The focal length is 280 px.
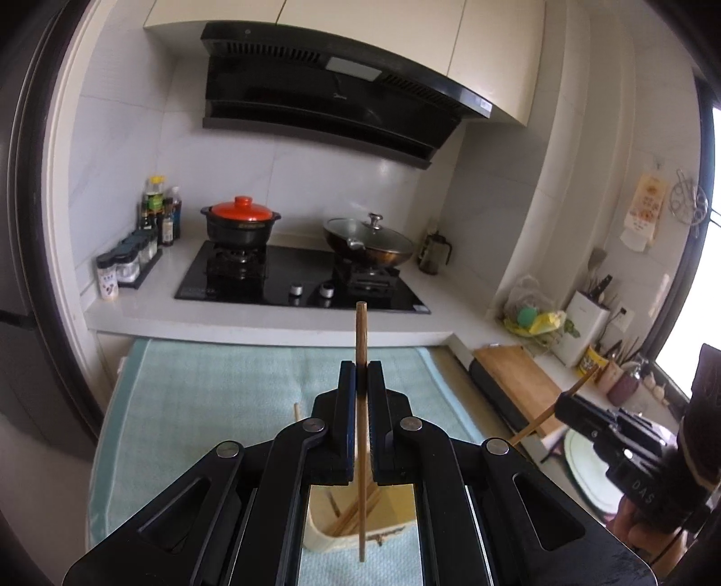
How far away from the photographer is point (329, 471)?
0.218 ft

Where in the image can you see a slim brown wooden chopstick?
[361, 334]

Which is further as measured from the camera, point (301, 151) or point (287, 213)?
point (287, 213)

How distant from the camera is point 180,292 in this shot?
62.5cm

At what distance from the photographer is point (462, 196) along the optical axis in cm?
111.4

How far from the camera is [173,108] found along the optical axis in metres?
0.691

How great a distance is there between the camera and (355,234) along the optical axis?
2.770ft

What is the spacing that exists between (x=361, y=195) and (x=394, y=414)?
3.724 feet

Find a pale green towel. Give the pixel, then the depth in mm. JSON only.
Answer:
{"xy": [225, 383], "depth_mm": 512}

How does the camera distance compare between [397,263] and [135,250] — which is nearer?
[135,250]

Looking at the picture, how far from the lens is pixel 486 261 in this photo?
983 millimetres

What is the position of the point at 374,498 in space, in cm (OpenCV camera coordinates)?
(2.3, 28.7, 32.6)

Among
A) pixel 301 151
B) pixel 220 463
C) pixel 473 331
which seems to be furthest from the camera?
pixel 301 151

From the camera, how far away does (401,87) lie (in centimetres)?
70.0

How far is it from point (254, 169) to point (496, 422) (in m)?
1.155

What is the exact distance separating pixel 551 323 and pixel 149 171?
4.958ft

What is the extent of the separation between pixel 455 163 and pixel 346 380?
1325mm

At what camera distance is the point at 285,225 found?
3.577 feet

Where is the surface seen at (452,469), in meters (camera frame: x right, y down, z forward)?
(0.025, 0.045, 0.060)
